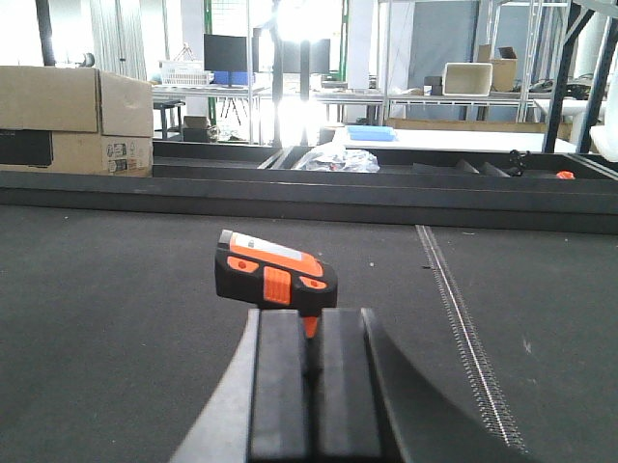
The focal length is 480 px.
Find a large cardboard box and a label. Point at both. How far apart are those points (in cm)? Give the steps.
Large cardboard box: pixel (87, 118), depth ~ 102.4 cm
Label: pixel (241, 240), depth ~ 37.4 cm
Difference in the image plane ~ 47.6 cm
Depth difference = 102.4 - 37.4 = 65.0 cm
Straight-line distance = sqrt(difference in the image plane**2 + depth difference**2) = sqrt(47.6**2 + 65.0**2) = 80.6 cm
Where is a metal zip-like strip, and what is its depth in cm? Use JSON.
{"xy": [496, 417], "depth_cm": 45.7}
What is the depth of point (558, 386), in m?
0.500
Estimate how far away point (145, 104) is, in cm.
122.4
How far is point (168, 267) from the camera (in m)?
0.770
